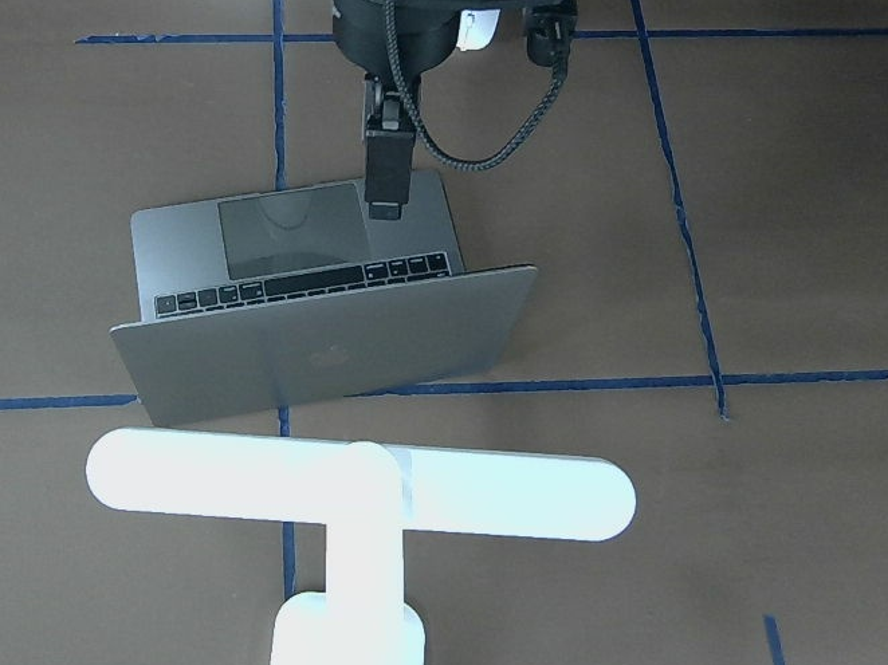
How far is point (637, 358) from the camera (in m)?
0.87
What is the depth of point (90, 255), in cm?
88.4
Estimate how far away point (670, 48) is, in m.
1.02
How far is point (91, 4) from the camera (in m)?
1.01
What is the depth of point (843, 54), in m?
1.02
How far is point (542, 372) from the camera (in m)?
0.85
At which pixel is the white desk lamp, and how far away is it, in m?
(345, 660), 0.423 m
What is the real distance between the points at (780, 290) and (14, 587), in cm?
74.6
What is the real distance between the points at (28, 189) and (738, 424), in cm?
71.0
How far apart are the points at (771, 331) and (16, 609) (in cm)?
72.0
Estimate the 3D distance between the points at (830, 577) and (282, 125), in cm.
65.4
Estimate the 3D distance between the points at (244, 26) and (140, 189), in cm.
22.8
